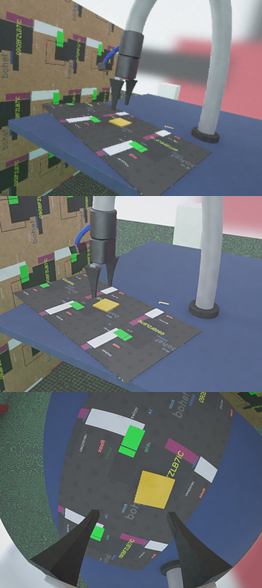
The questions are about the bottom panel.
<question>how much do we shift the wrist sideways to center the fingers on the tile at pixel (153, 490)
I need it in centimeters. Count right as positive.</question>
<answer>3.4</answer>
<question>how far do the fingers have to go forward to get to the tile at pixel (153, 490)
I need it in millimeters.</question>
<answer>62</answer>
